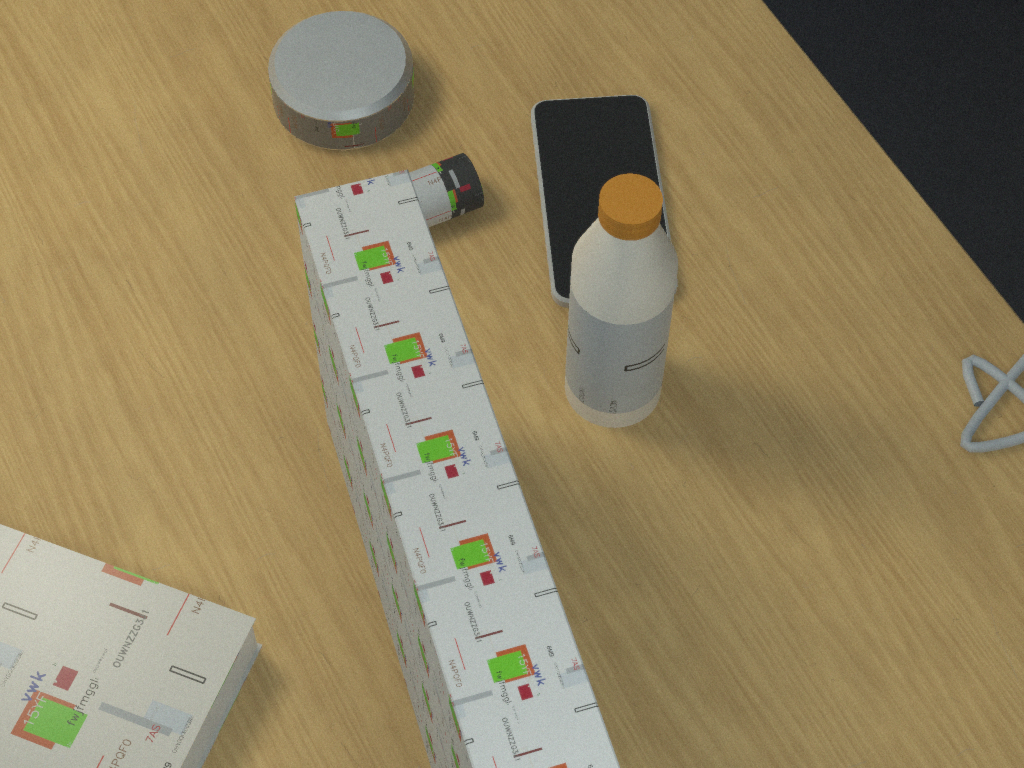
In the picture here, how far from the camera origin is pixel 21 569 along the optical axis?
950 millimetres

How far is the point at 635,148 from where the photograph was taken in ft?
3.688

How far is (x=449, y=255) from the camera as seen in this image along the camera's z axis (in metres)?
1.093

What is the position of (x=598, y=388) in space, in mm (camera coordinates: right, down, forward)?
(45, 2, 1003)

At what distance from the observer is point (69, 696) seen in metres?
0.915

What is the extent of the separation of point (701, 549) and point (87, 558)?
31.2 centimetres

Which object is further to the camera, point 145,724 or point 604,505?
point 604,505

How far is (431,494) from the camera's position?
0.783 metres

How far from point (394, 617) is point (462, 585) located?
0.530ft

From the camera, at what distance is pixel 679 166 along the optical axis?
1128 mm

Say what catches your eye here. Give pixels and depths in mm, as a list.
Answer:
- can [342,80]: 1115 mm

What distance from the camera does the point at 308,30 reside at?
113.5 cm

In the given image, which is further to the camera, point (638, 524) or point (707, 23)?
point (707, 23)

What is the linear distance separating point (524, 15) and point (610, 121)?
0.343 ft

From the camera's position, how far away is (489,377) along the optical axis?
1050 millimetres

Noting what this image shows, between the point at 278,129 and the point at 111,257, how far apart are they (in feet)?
0.424

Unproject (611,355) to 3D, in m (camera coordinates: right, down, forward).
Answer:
(0.050, -0.014, 0.973)

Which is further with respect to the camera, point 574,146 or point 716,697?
point 574,146
